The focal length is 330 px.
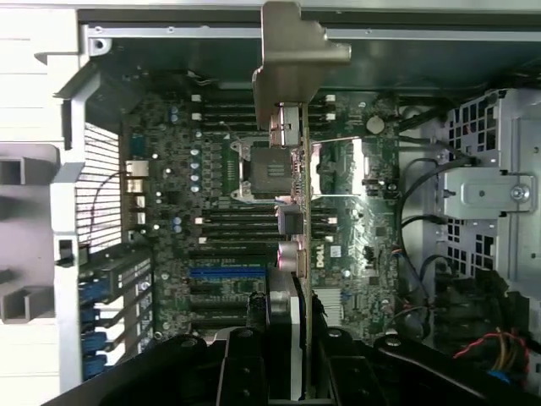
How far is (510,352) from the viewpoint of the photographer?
12.19 inches

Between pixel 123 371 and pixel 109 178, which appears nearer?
pixel 123 371

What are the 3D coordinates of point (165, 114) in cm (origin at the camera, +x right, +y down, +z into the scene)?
(-11.8, -10.4, 37.5)

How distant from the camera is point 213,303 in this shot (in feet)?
1.266

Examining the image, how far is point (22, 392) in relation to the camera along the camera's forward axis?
401mm

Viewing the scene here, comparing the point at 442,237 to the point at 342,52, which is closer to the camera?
the point at 342,52

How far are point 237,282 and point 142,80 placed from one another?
0.780 feet

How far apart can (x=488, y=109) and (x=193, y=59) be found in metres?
0.283

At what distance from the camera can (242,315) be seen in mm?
386

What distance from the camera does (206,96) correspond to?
371 mm

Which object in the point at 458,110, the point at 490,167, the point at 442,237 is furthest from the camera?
the point at 442,237

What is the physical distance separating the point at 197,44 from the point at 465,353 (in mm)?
362

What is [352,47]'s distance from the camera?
252mm

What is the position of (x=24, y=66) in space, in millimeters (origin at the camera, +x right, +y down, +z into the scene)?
(-289, -165, 387)

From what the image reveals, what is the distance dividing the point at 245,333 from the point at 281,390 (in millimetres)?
25

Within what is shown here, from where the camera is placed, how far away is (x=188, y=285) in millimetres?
385

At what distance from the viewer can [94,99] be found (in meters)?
0.254

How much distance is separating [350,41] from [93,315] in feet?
0.960

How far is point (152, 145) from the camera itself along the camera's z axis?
0.376 metres

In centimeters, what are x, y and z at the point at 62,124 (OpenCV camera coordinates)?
(-15.2, -6.0, 24.2)

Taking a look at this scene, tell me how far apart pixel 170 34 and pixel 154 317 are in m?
0.301

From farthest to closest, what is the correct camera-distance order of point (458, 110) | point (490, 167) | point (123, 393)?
point (458, 110) > point (490, 167) > point (123, 393)

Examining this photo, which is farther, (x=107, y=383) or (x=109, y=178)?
(x=109, y=178)
